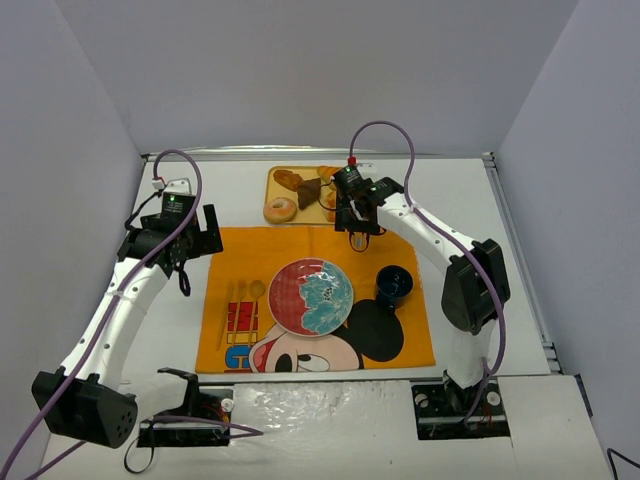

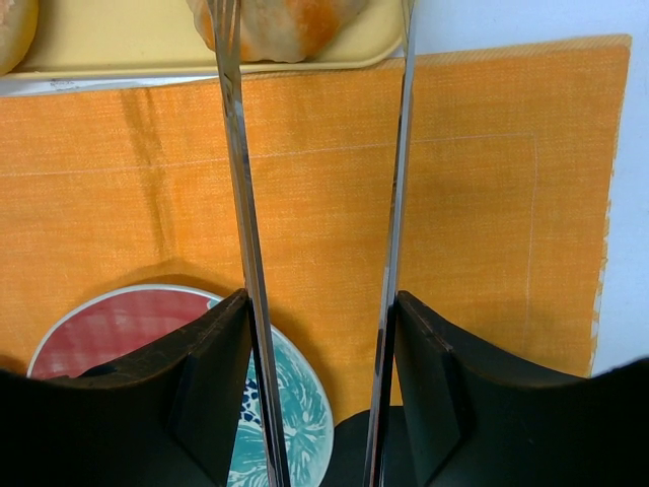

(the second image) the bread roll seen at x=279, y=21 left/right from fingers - left by 2.2 centimeters
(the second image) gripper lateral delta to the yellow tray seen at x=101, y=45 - left by 13.2 centimeters
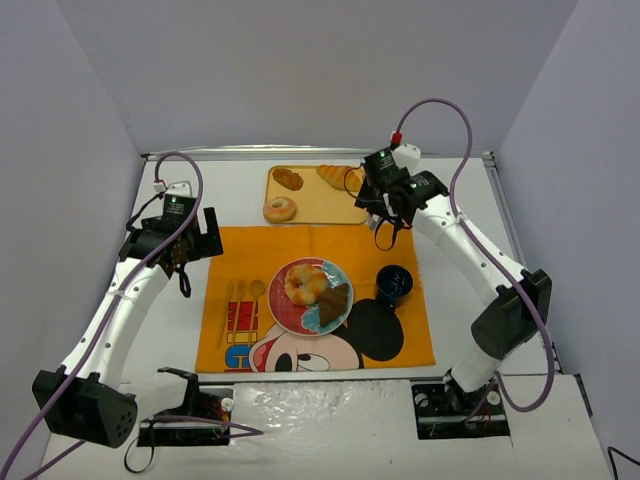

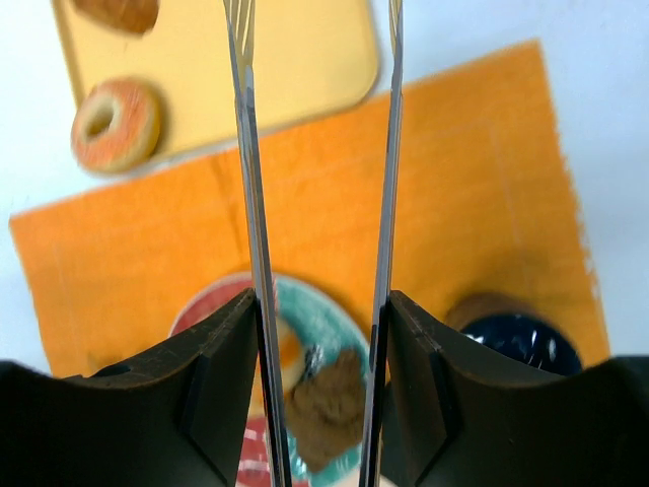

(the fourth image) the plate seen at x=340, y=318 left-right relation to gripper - right
